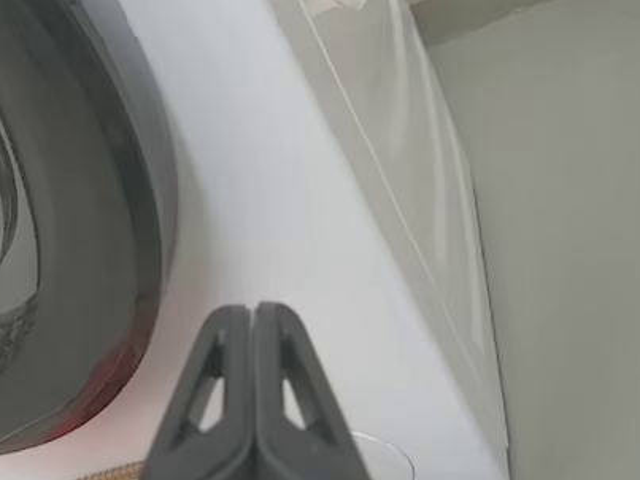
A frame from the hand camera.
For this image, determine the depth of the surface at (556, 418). Approximately 576 millimeters.
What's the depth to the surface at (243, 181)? Looks like 376 millimeters.
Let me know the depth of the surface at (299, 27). Approximately 350 millimeters.
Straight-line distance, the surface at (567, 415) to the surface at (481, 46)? Approximately 559 millimeters.
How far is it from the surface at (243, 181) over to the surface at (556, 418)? Close to 324 millimeters.
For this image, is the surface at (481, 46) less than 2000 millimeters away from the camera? Yes.
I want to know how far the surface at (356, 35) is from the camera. Depth: 451 millimeters.
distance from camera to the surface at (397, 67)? That's 552 millimeters.
